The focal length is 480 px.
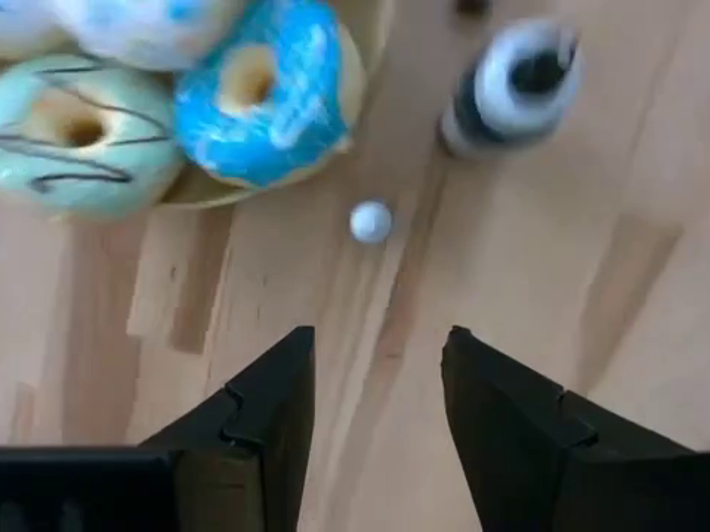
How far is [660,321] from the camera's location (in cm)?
23.9

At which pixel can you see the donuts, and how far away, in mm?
[161, 89], 211 mm

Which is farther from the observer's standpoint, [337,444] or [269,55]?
[337,444]

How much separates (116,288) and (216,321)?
57 millimetres

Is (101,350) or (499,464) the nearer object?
(499,464)

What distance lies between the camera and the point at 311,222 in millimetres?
242

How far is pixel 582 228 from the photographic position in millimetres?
235

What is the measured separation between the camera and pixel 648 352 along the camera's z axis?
0.241m

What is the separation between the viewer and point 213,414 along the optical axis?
0.065m

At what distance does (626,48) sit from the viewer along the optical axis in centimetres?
22.3

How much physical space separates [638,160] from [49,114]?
0.265 m

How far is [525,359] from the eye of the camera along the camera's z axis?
0.804 feet

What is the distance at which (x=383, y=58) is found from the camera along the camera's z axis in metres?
0.230

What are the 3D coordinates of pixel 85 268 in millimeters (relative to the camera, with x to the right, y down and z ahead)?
(-145, 1, 252)

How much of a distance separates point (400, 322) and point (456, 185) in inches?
2.92

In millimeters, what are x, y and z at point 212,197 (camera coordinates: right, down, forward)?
(-66, -32, 219)

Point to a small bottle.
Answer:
(512, 92)

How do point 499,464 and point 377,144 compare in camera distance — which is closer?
point 499,464

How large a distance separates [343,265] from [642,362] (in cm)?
15.8
